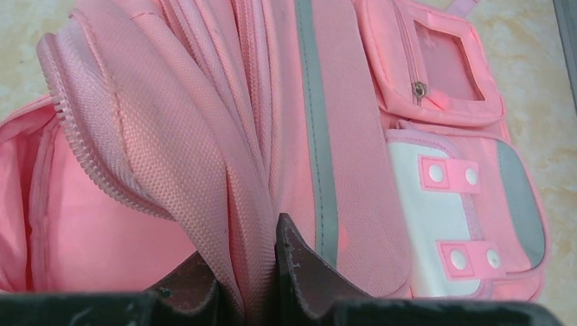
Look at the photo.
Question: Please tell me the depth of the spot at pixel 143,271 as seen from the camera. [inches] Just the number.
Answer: 11.7

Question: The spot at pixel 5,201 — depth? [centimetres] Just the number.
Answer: 25.8

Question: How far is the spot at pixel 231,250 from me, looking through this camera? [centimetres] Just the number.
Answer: 9.5

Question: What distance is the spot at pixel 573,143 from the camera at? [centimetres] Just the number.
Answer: 43.7

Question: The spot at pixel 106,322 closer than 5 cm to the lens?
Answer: Yes

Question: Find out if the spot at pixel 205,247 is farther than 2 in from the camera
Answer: Yes

